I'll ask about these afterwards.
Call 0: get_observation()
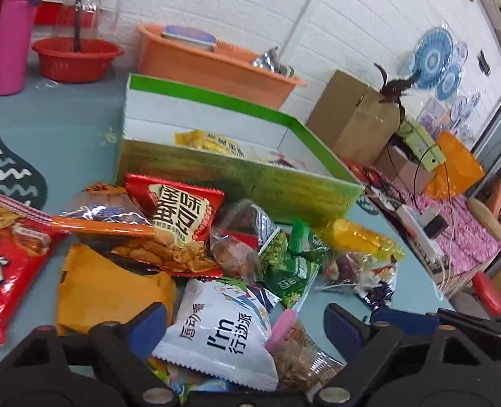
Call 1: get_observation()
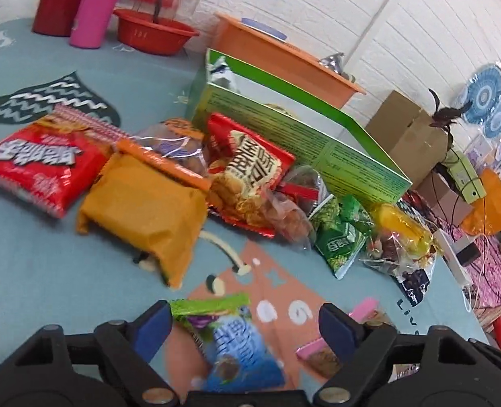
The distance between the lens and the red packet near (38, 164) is 5.9 inches.
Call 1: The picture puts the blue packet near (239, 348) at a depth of 5.1 inches.
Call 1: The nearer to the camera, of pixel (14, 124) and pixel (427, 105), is pixel (14, 124).
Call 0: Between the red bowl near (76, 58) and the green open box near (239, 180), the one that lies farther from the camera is the red bowl.
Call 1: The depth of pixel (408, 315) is 10.4 inches.
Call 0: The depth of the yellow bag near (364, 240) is 12.2 inches.
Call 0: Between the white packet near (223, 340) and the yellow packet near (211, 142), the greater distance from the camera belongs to the yellow packet.
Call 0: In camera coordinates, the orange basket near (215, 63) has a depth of 17.2 inches.
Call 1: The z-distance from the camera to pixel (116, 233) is 6.2 inches.
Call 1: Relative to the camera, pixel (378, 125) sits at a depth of 35.1 inches.
